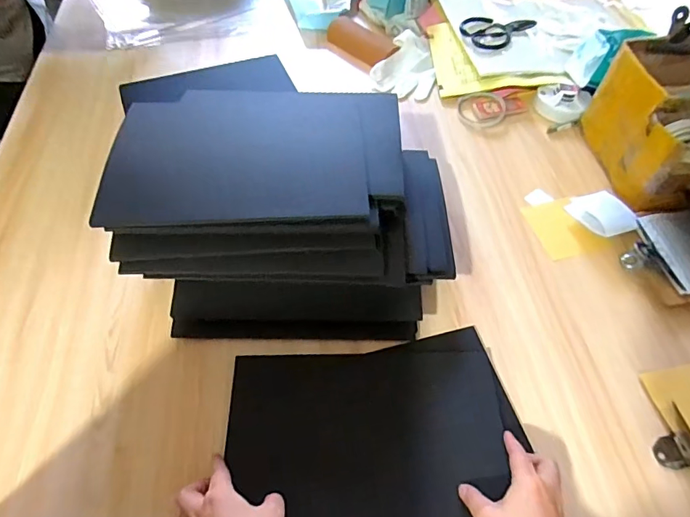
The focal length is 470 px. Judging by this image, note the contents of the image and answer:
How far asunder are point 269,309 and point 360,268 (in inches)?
4.92

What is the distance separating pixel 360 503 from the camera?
472mm

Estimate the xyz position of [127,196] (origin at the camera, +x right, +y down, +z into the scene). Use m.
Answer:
(-0.244, -0.070, 0.523)

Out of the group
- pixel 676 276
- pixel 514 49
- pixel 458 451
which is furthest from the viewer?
pixel 514 49

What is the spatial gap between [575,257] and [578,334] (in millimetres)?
121

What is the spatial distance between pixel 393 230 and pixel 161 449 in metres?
0.35

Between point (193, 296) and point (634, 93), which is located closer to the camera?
point (193, 296)

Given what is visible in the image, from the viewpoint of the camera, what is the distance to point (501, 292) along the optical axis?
62.5 cm

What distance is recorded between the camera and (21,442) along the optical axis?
49.8 cm

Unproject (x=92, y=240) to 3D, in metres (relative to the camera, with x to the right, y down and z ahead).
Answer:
(-0.348, -0.025, 0.642)

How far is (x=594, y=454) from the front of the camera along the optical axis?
50.9 centimetres

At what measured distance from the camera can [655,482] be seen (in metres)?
0.49

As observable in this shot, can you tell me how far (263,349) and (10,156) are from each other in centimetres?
54.5

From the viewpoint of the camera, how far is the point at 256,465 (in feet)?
1.57

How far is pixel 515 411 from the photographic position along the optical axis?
21.10 inches

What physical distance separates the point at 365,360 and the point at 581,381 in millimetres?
260

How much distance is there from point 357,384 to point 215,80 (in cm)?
64.6

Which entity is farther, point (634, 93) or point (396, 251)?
point (634, 93)

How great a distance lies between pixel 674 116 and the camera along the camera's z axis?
65.8 cm

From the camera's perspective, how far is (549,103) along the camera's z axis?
0.84 m

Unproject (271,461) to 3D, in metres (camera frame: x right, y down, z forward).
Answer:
(-0.076, 0.211, 0.483)

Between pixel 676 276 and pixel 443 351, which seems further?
pixel 676 276

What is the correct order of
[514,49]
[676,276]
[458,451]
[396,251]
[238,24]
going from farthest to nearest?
[238,24]
[514,49]
[676,276]
[396,251]
[458,451]
